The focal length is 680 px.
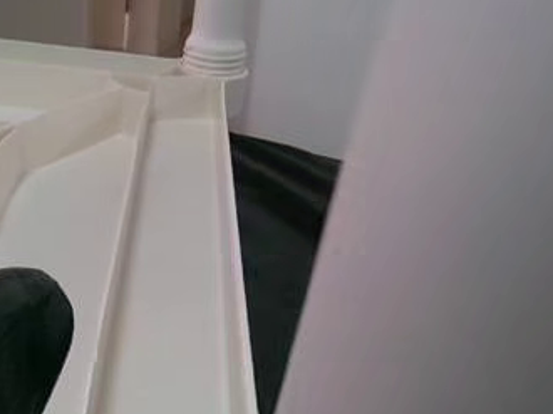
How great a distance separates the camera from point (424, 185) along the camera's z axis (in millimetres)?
94

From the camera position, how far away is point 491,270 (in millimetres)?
78

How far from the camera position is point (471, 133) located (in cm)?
9.4

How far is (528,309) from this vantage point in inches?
2.92

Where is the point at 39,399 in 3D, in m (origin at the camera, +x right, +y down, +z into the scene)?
(-0.030, 0.025, 0.083)

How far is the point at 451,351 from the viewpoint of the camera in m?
0.077

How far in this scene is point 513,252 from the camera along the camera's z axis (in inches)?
3.06

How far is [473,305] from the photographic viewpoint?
0.254 ft

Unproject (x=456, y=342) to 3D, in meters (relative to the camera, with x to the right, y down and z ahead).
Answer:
(0.020, 0.015, 0.077)

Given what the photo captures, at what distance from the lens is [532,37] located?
0.305 ft

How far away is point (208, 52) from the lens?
19.03 inches
